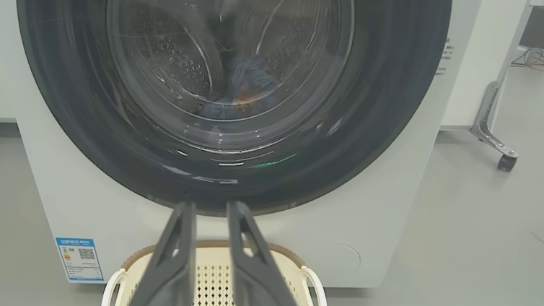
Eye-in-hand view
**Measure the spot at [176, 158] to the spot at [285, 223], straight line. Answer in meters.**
0.215 meters

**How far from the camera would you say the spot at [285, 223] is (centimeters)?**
58.1 centimeters

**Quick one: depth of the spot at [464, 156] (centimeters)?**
129.9 centimeters

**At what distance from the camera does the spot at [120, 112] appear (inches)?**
17.5 inches

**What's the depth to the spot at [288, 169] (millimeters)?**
495 millimeters

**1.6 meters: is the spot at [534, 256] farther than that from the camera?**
no

